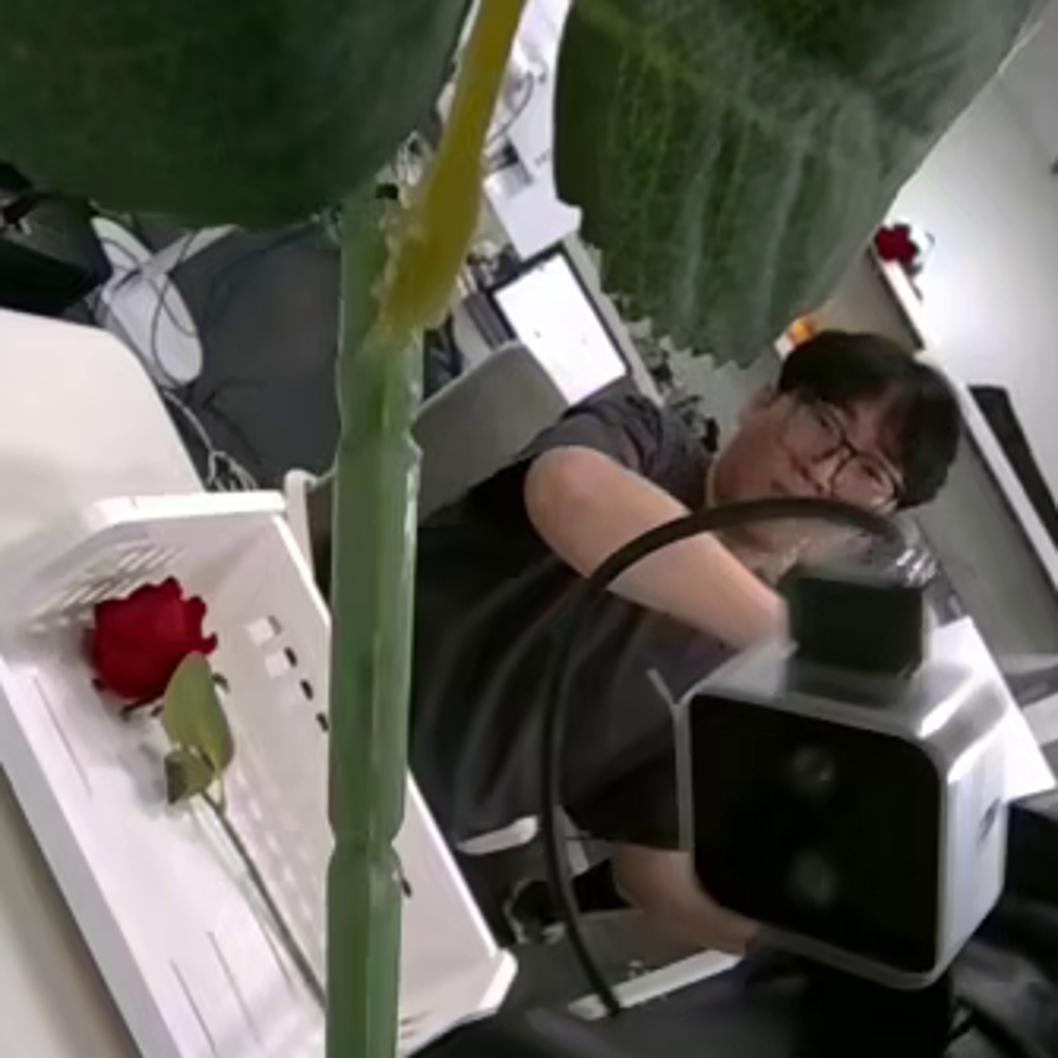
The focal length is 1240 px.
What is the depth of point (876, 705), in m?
0.174
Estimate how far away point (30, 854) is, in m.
0.641
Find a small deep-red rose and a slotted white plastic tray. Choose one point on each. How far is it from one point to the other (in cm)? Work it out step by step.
Small deep-red rose: at (143, 645), depth ~ 72.2 cm
Slotted white plastic tray: at (225, 1031), depth ~ 70.5 cm
Difference across the image ~ 22.5 cm
Depth difference = 72.2 - 70.5 = 1.7 cm
Total distance = sqrt(difference across the image**2 + depth difference**2) = sqrt(22.5**2 + 1.7**2) = 22.6 cm
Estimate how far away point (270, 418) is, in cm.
324.6
